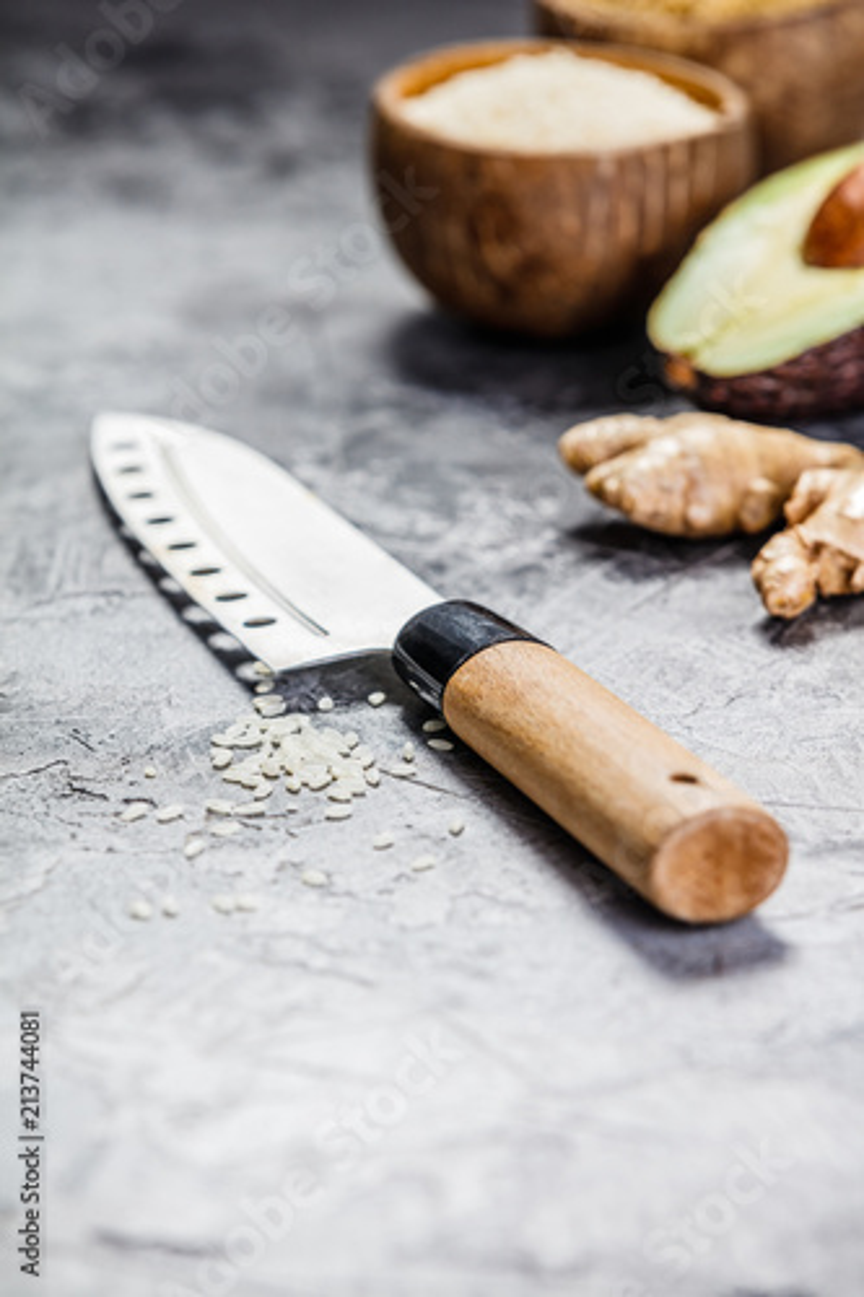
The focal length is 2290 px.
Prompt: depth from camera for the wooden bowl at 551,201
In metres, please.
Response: Maybe 0.720 metres.

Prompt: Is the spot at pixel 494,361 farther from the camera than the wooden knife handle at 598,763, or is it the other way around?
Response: The spot at pixel 494,361 is deeper.

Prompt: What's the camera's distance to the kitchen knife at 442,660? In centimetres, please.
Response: Depth: 53.7 centimetres.

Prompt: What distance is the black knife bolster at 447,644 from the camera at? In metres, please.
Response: Its depth is about 0.538 metres.

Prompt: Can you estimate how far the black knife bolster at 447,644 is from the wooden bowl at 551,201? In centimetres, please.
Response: Looks like 23.2 centimetres.

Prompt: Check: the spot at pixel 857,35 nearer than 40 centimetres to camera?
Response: no

